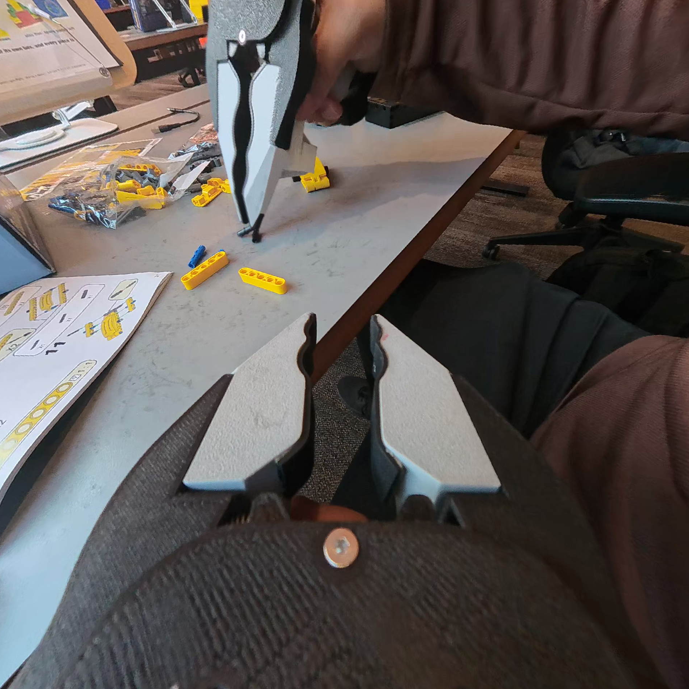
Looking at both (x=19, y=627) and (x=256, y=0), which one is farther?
(x=256, y=0)

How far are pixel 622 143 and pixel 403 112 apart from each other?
28.53 inches

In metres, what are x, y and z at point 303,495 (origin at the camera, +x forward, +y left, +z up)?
(0.740, 0.105, -0.385)

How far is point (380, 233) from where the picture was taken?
0.774 feet

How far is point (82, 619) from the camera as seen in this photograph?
45mm

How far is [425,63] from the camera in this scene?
22.0cm

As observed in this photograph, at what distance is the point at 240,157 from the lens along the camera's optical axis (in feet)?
0.730

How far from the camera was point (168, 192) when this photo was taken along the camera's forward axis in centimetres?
30.2

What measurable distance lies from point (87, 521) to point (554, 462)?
23.6 centimetres

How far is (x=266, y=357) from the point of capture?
10.1 centimetres

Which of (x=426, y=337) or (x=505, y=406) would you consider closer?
(x=505, y=406)

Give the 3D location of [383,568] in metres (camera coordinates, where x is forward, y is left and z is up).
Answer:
(0.047, -0.006, -0.037)

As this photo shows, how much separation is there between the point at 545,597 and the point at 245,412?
0.072 metres

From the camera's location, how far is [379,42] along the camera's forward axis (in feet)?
0.684

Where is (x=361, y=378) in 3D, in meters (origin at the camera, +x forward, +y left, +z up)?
(0.873, -0.052, -0.105)

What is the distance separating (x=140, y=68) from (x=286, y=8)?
205.2cm

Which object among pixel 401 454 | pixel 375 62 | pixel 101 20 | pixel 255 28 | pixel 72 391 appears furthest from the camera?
pixel 101 20

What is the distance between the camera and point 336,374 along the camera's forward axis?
0.956 metres

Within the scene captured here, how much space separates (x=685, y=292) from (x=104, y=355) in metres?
0.806

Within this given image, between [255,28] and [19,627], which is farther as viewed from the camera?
[255,28]

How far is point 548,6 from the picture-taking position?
0.621 ft

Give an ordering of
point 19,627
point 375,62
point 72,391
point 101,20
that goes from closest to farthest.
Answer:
point 19,627, point 72,391, point 375,62, point 101,20

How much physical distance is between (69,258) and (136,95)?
4.791 metres
